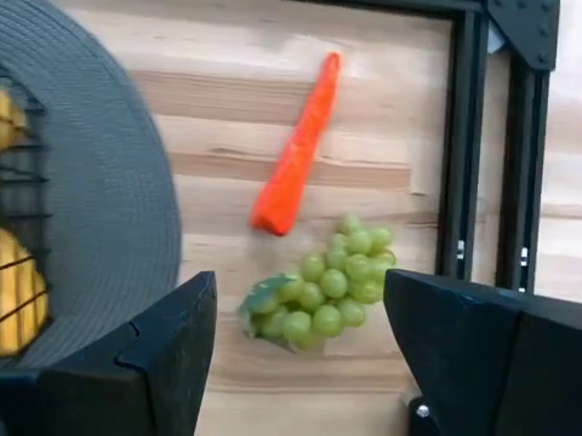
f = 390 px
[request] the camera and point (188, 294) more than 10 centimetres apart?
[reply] no
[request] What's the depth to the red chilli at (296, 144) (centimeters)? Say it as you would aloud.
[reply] thirty centimetres
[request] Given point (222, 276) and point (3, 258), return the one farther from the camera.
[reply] point (222, 276)
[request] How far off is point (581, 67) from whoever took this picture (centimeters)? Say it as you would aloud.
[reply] thirty-six centimetres
